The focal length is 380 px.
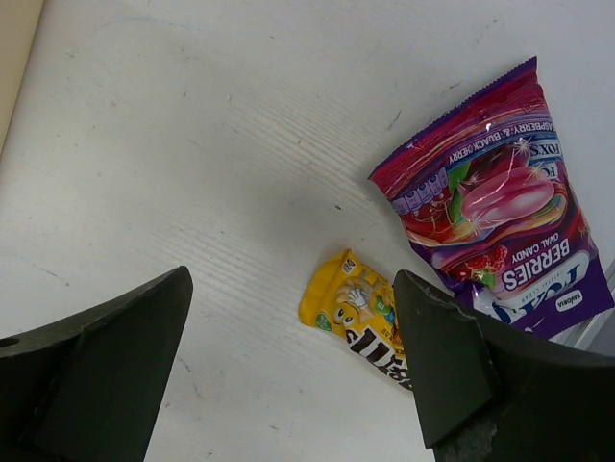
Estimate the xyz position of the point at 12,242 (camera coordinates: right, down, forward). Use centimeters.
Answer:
(-20.9, 0.4, 26.4)

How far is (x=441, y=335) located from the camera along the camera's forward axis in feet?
0.329

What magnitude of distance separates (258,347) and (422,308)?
186mm

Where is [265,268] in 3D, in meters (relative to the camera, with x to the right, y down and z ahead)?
(-0.030, 0.022, 0.267)

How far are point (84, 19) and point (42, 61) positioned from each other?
39 mm

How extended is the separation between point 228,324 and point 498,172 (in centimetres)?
20.7

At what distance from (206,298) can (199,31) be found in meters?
0.180

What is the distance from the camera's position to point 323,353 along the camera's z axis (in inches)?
10.94

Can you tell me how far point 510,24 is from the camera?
0.797 feet

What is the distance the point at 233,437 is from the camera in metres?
0.289

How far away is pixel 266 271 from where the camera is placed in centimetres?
26.8

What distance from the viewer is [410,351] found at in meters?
0.130

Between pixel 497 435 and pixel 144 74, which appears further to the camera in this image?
pixel 144 74

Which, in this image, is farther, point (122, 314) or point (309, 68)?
point (309, 68)

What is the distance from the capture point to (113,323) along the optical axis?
3.61 inches

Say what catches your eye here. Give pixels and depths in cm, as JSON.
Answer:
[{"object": "yellow candy packet", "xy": [360, 318], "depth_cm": 24.1}, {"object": "pink packet", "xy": [500, 212], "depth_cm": 22.4}]

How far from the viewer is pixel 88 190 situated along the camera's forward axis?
0.847 feet
